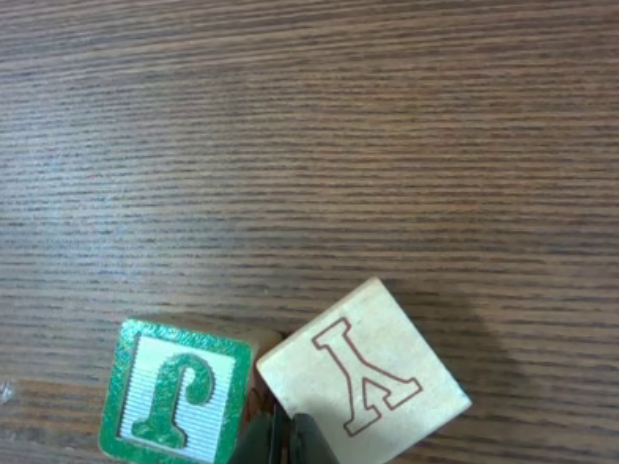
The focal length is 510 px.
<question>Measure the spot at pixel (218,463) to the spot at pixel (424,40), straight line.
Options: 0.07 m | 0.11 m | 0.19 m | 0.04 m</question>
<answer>0.11 m</answer>
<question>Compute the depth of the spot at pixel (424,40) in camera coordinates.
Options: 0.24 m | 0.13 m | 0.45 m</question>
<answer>0.13 m</answer>
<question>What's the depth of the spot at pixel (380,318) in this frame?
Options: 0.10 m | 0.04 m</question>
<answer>0.10 m</answer>
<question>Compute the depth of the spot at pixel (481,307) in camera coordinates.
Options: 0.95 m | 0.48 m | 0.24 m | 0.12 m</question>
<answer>0.12 m</answer>
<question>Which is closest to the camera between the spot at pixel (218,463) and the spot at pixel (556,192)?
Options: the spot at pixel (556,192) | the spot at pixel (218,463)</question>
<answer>the spot at pixel (218,463)</answer>
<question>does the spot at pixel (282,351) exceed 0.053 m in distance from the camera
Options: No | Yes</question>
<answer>Yes</answer>
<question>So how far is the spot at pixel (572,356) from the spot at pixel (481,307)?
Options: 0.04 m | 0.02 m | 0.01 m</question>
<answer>0.02 m</answer>
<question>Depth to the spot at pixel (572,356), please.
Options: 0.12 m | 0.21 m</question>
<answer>0.12 m</answer>
